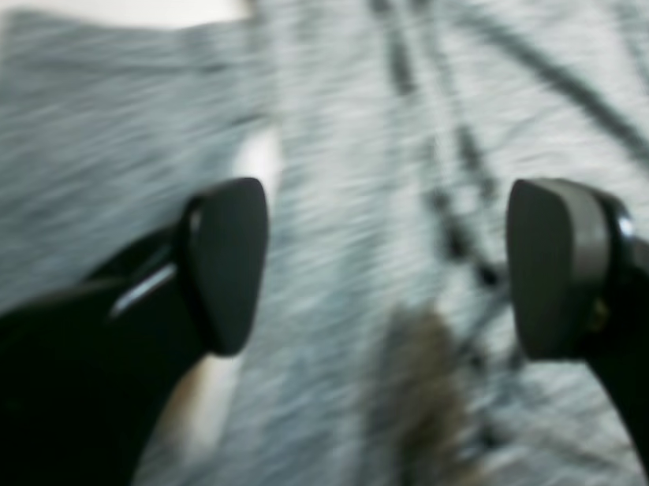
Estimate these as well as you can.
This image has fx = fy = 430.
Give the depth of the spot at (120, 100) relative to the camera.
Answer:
0.186 meters.
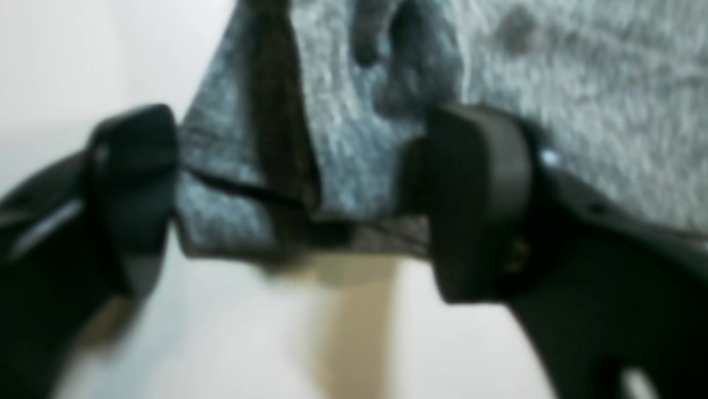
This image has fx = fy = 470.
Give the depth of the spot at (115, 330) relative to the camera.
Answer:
0.127 meters.
